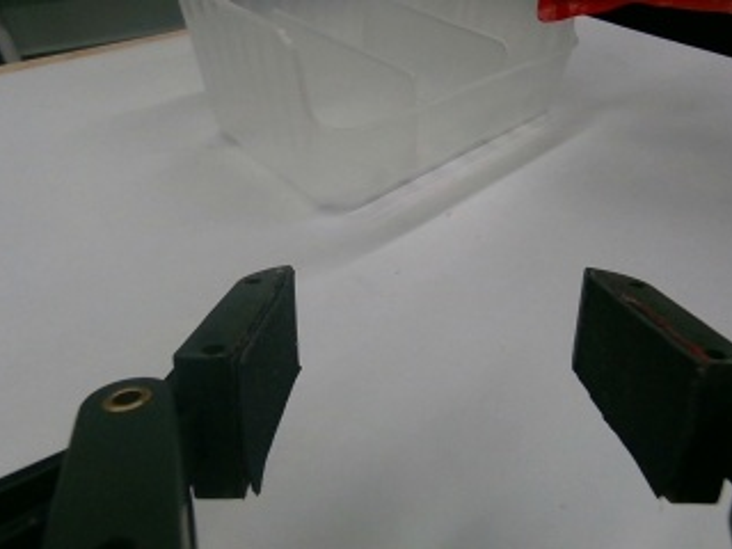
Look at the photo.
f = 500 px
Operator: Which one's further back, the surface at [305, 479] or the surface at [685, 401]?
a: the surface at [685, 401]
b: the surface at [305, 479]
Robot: b
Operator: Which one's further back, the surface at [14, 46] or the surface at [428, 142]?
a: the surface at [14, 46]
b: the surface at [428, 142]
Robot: a
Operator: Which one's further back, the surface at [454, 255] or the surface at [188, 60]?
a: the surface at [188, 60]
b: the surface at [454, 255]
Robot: a
